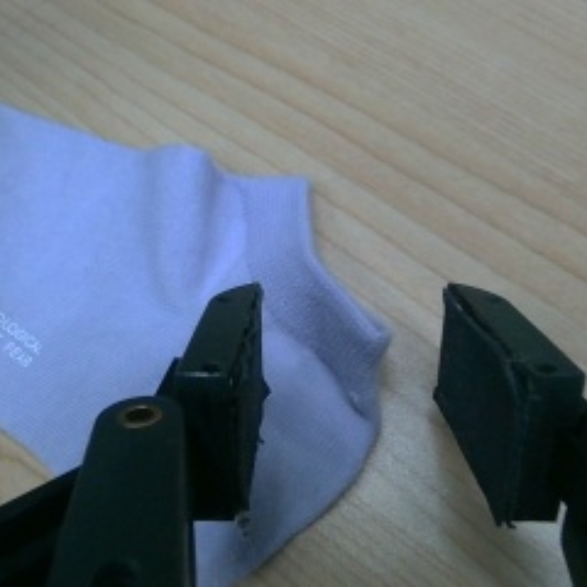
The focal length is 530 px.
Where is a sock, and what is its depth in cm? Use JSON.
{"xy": [35, 245], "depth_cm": 14.4}
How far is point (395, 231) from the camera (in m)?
0.135
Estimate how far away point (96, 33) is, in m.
0.188
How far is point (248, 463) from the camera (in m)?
0.080
